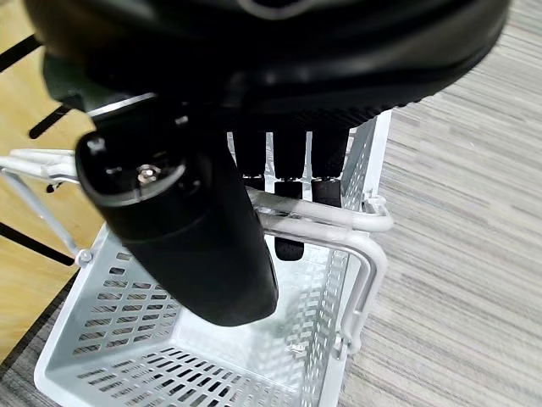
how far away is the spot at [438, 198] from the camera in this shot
around 76 centimetres
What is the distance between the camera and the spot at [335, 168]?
around 12 centimetres
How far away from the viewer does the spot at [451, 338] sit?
around 57 centimetres
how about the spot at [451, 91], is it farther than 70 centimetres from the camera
yes
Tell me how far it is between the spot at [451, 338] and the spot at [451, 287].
around 12 centimetres
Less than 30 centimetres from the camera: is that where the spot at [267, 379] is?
no
